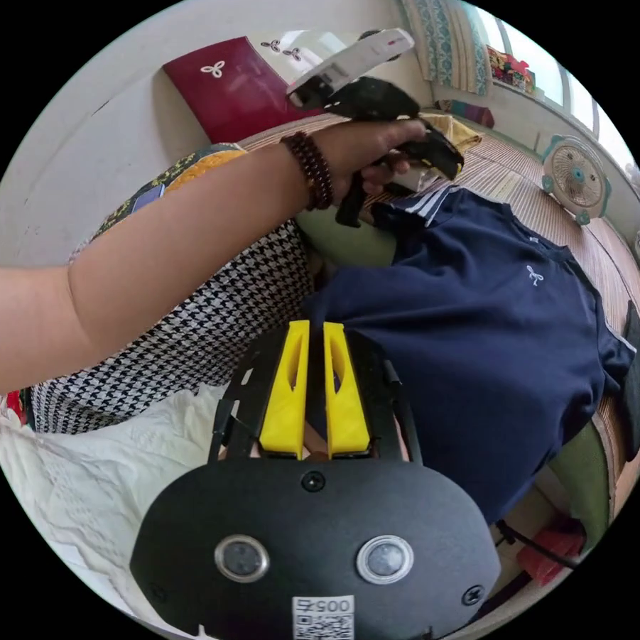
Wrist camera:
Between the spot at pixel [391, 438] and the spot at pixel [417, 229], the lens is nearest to the spot at pixel [391, 438].
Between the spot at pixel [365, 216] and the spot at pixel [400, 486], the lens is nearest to the spot at pixel [400, 486].
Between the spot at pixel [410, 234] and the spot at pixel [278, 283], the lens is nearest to the spot at pixel [410, 234].
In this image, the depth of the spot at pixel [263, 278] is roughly 566mm.
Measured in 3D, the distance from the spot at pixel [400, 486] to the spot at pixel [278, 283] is 606mm.
